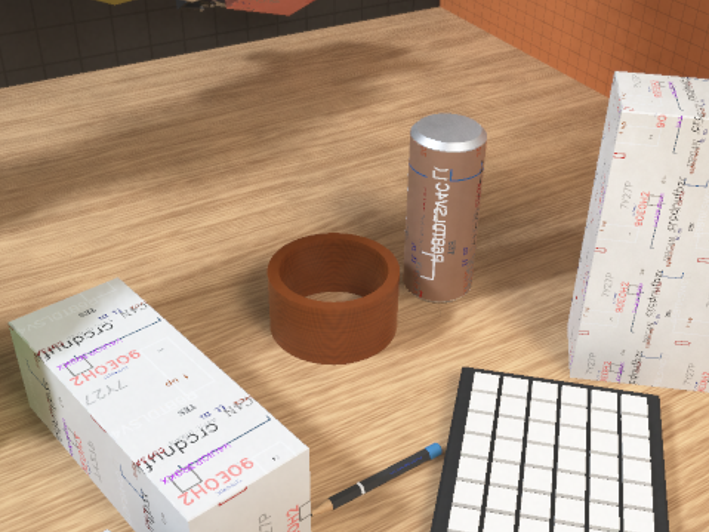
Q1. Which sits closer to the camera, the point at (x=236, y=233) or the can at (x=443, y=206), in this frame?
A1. can at (x=443, y=206)

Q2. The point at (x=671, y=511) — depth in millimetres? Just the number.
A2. 524

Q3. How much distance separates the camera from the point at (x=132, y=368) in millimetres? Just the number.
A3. 521

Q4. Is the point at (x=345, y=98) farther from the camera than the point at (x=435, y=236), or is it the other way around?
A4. point at (x=345, y=98)

